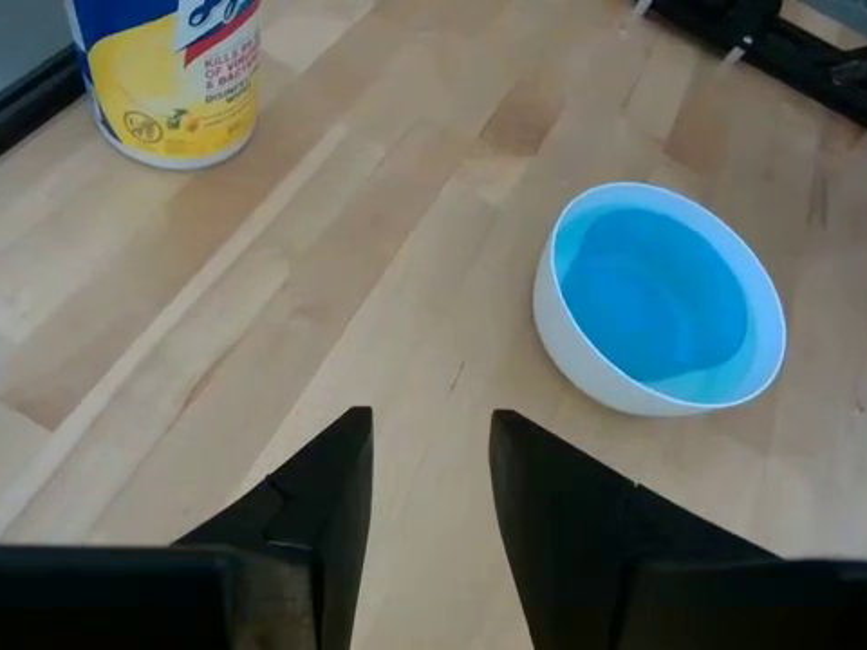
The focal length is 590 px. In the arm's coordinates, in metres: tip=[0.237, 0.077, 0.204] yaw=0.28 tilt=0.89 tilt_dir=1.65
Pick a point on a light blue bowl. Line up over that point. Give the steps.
Light blue bowl: pixel (652, 311)
Spot straight below the gripper: (296, 577)
Offset right in the image ≈ 0.230 m
Offset up in the image ≈ 0.173 m
Image right, in the arm's axes = (cos(yaw), sin(yaw)) = (cos(0.28), sin(0.28)) = (0.961, 0.276)
Image up, in the arm's axes = (-sin(yaw), cos(yaw)) = (-0.276, 0.961)
Move = offset right × image right + offset up × image up = 0.230 × (0.961, 0.276) + 0.173 × (-0.276, 0.961) = (0.173, 0.230) m
New position = tip + move = (0.237, 0.077) + (0.173, 0.230) = (0.410, 0.307) m
Length of the move = √(0.173² + 0.230²) = 0.288 m
Lined up to begin with (within 0.02 m)? 0.288 ≥ 0.02, so no
